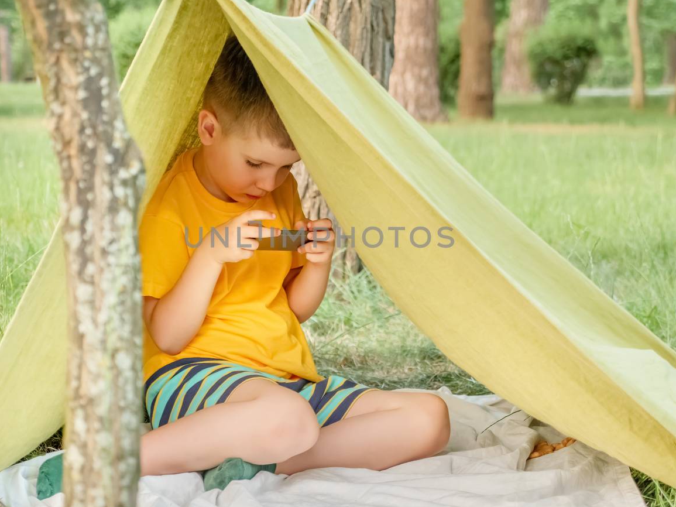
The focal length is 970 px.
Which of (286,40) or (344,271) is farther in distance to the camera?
(344,271)

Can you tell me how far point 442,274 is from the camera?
6.96ft

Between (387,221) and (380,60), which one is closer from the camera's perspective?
(387,221)

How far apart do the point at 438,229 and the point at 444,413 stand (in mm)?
556

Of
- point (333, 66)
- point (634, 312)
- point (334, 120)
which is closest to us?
point (334, 120)

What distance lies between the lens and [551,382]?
2.03m

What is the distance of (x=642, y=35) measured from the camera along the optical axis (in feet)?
86.6

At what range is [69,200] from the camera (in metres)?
1.27

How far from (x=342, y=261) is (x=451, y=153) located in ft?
13.6

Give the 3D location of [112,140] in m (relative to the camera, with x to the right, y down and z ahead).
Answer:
(-0.29, -0.15, 1.26)

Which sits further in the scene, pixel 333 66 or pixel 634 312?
pixel 634 312

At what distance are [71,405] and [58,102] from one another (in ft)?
1.33

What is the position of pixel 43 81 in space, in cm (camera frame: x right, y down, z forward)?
(-38, -22, 125)

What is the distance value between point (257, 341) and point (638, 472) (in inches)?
36.8

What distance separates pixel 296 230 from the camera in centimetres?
236

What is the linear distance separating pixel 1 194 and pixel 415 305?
11.4ft

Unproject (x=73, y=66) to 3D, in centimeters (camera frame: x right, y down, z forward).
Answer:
(-34, -24, 124)

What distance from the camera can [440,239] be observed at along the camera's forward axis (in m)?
2.03

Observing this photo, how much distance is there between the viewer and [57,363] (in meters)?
2.12

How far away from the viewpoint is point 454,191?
2230 millimetres

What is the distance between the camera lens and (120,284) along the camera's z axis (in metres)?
1.29

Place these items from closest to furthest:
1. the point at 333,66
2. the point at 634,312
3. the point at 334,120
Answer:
the point at 334,120 < the point at 333,66 < the point at 634,312

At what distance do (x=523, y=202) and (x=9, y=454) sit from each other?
4.11 meters
